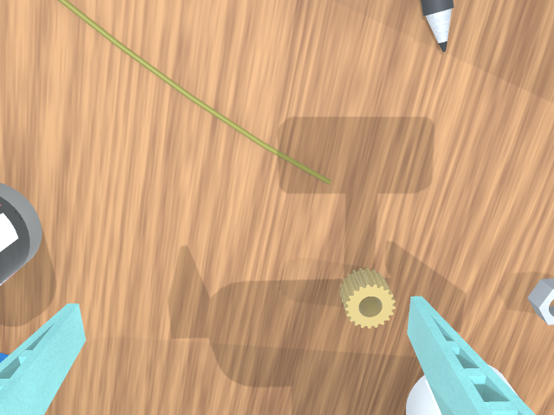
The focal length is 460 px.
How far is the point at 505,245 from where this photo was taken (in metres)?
0.29

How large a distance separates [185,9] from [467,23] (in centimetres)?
15.1

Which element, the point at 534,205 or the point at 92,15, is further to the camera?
the point at 534,205

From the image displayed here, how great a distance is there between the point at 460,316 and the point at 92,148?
0.25 metres

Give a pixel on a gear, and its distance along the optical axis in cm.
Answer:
[370, 305], 28.8 cm

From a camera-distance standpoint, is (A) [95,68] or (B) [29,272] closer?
(A) [95,68]

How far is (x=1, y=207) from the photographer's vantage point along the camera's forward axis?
0.25m

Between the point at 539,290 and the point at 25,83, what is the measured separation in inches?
13.02

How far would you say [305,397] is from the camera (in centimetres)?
32.2

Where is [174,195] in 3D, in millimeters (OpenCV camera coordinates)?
(-61, -7, 273)

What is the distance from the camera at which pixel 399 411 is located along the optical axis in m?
0.33

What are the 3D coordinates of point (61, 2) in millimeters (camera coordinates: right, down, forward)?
(-110, -105, 235)

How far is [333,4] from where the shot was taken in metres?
0.24

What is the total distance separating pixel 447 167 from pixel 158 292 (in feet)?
0.64

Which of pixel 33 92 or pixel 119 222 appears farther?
pixel 119 222

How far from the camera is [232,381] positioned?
1.036 ft

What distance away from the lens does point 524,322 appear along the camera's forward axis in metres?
0.31

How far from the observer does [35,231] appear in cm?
26.9
